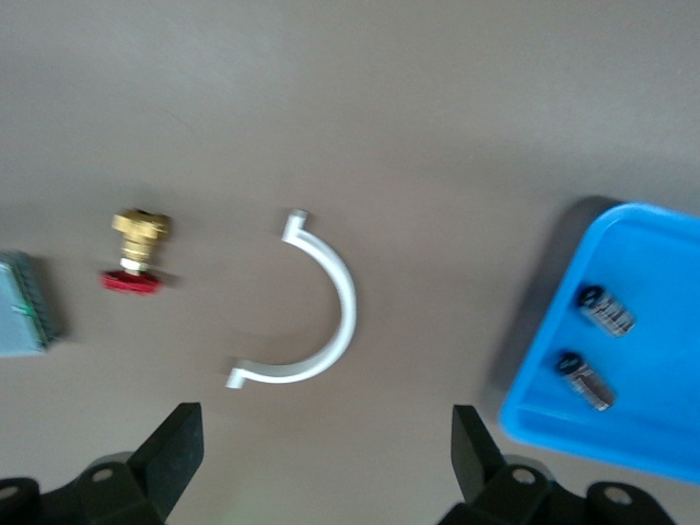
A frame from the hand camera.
finger alignment to the tray at (638, 251):
right by 28.0 cm / up by 5.7 cm
lateral correction for the dark cylindrical capacitor at (598, 305):
right
the dark cylindrical capacitor at (598, 305) distance from lens:
38.6 cm
